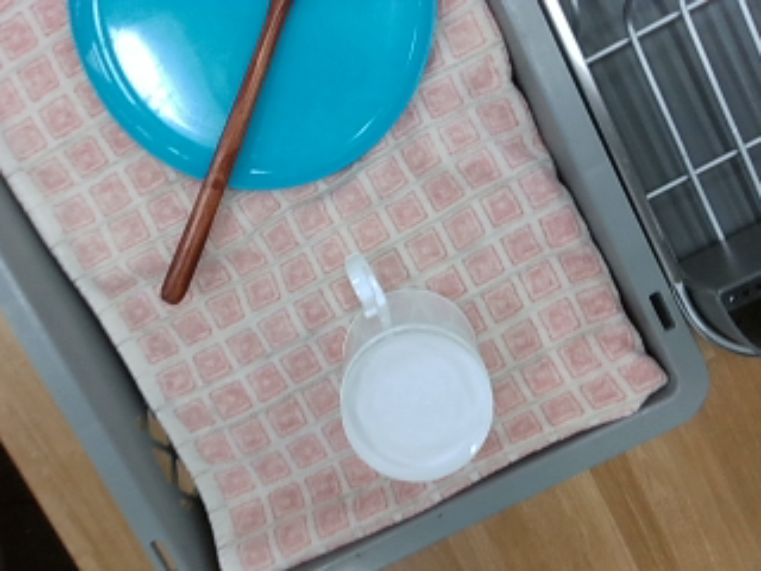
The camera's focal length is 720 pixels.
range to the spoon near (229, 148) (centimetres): 35.6
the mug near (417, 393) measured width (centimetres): 6.2
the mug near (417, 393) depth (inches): 12.3
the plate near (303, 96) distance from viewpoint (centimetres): 36.4
